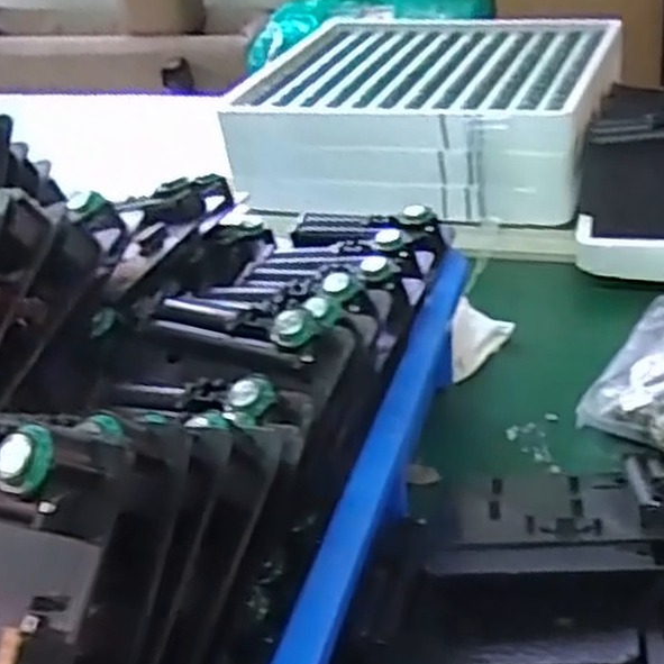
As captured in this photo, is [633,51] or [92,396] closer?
[92,396]

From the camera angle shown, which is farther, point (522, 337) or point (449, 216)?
point (449, 216)

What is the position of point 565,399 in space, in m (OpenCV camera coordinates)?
(0.155, 0.044, 0.578)

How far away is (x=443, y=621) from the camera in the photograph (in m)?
0.39

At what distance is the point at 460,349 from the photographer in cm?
62.6

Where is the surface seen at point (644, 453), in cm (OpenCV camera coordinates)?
(18.2, 7.0, 49.9)

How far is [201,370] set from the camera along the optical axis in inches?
17.89

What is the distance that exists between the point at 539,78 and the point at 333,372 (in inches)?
21.24

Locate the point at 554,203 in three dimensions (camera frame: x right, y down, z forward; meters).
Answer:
(0.191, -0.109, 0.758)

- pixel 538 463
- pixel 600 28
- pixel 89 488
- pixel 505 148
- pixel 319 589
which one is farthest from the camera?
pixel 600 28

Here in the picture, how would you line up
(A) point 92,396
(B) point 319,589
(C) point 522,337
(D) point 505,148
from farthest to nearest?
(D) point 505,148 > (C) point 522,337 > (A) point 92,396 > (B) point 319,589

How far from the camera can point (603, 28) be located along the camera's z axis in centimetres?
93.5

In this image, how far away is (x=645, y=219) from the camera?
0.69m

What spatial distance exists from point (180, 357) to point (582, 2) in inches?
74.61

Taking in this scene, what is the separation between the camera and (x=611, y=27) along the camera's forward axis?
93.3cm

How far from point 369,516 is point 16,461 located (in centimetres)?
16.9

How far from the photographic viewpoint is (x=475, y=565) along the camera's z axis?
39.9 centimetres

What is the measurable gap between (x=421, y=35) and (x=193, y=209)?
21.98 inches

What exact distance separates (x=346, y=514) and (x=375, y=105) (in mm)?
541

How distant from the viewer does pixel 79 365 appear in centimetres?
44.8

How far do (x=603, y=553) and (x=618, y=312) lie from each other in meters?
0.31

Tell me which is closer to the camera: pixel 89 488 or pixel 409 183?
pixel 89 488

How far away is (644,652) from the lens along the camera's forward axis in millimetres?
343
